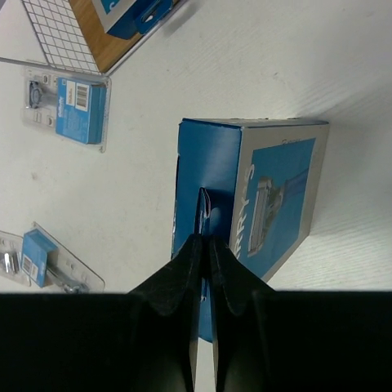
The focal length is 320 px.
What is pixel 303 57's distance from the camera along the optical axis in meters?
0.29

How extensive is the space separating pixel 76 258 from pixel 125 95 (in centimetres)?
28.5

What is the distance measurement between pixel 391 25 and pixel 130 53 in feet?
0.92

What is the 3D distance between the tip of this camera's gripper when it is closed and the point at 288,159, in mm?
85

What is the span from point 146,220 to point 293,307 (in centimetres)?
41.2

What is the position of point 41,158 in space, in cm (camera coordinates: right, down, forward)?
(-25.7, -6.2, 53.9)

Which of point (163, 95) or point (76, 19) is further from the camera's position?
point (76, 19)

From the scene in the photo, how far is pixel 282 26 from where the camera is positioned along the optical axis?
0.963 feet

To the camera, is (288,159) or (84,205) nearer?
(288,159)

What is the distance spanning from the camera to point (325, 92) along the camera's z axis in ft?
0.93

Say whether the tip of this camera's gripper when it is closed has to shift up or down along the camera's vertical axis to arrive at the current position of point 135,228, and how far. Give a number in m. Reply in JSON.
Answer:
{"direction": "down", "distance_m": 0.027}

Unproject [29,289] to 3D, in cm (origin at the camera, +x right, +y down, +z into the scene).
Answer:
(-33.2, 18.6, 64.5)

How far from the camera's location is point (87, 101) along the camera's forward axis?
16.65 inches

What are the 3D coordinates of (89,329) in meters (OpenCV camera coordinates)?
(-0.010, 0.013, 0.032)

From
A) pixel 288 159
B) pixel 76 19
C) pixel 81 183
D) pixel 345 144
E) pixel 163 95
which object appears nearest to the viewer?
pixel 288 159

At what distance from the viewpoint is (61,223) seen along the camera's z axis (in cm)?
54.3

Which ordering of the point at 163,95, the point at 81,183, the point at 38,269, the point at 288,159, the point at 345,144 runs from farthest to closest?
the point at 38,269, the point at 81,183, the point at 163,95, the point at 345,144, the point at 288,159

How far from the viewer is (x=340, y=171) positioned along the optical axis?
0.953 feet

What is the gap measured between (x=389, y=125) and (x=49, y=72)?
45.3 centimetres

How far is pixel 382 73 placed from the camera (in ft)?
0.85

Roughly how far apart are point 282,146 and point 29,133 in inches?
19.29

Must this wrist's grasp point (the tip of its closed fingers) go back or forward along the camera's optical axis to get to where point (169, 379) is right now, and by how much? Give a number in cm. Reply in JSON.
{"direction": "back", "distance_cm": 8.7}

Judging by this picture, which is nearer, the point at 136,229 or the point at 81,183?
the point at 136,229

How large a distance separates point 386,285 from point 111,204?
354 mm

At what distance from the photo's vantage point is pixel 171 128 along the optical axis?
38.4cm

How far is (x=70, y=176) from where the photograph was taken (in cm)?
50.6

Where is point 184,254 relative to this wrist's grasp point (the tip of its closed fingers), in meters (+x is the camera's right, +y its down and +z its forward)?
(-0.006, 0.002, -0.037)
